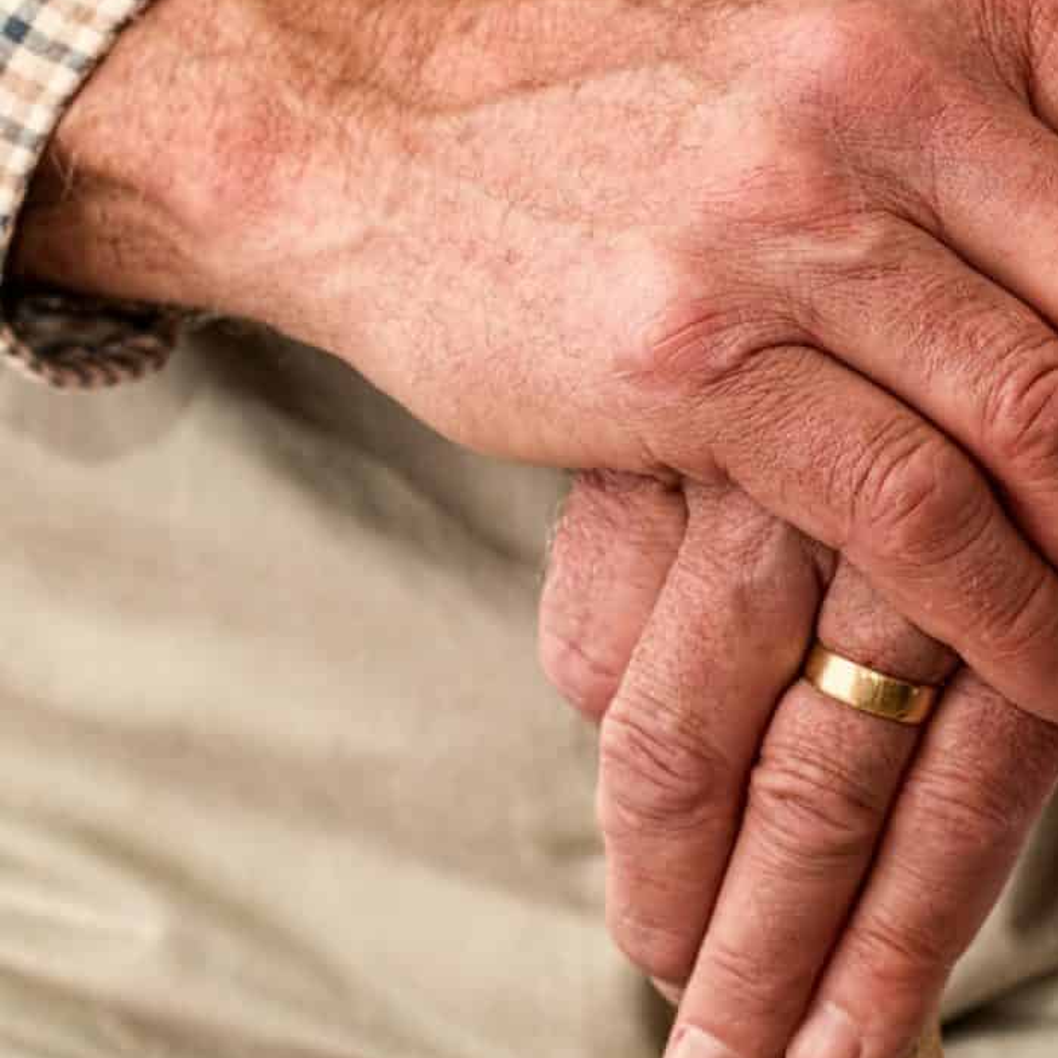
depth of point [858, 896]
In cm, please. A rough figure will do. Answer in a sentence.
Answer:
It's 53 centimeters away.
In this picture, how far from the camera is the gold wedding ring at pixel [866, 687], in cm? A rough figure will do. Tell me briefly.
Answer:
About 52 centimeters from the camera.
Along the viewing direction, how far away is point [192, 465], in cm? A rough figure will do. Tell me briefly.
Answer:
63 centimeters from the camera.
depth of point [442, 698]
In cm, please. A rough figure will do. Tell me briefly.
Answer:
62 centimeters.
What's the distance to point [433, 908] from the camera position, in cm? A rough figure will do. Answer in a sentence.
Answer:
The depth is 61 centimeters.
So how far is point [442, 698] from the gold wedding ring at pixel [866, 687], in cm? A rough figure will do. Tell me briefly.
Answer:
Somewhere around 13 centimeters.
